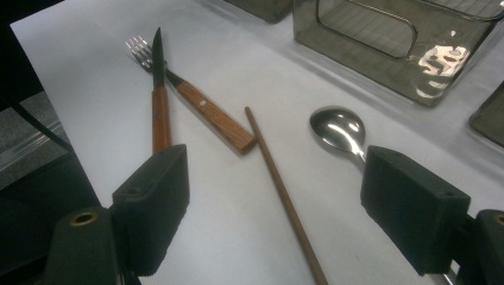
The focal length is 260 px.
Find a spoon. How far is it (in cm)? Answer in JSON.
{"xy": [336, 124], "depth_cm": 20.7}
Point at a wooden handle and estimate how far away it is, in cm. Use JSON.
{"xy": [235, 133], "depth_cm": 20.5}
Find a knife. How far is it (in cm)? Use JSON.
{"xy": [162, 139], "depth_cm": 20.9}
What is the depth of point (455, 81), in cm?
18.5
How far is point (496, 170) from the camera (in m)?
0.170
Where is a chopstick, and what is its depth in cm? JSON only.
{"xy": [317, 272], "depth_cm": 15.2}
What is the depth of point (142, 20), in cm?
33.8
